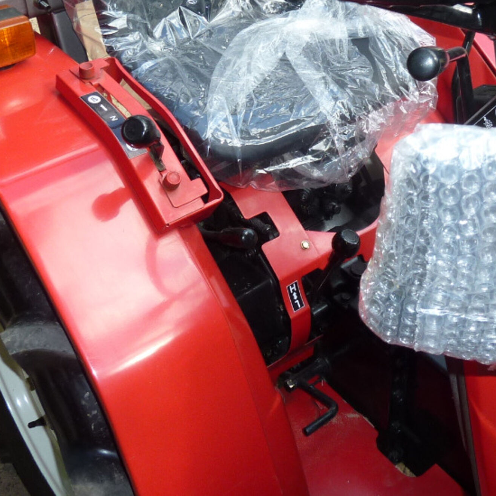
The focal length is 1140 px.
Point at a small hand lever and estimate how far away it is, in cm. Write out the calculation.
Location: (432, 62)
Opposite edges: (408, 69), (466, 50)
Span in pixels = sqrt((466 - 408)^2 + (69 - 50)^2) = 61 px
Real span: about 5.9 cm
Depth = focal length * real span / span in pixels = 1140 * 5.9 / 61 = 110.3 cm
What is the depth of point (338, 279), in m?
1.378
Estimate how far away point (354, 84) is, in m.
1.451
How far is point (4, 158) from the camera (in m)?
1.237
